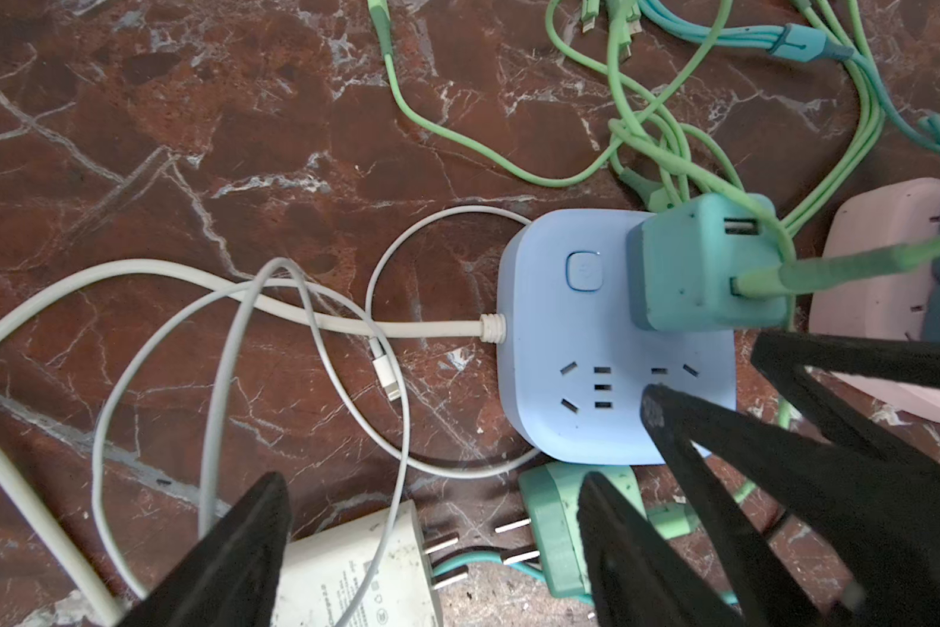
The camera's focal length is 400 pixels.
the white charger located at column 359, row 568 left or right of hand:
left
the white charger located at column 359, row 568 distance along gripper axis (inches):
1
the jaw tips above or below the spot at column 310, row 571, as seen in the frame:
above
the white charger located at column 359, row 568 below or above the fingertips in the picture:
below
